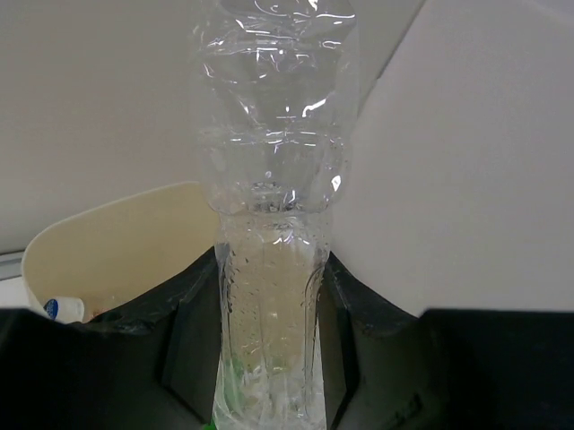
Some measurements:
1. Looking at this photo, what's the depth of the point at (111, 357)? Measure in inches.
1.9 inches
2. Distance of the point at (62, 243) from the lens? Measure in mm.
272 millimetres
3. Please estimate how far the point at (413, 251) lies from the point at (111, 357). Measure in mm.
667 millimetres
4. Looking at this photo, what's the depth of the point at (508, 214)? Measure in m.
0.528 metres
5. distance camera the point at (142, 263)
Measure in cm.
38.5 centimetres
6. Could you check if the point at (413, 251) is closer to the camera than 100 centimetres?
yes
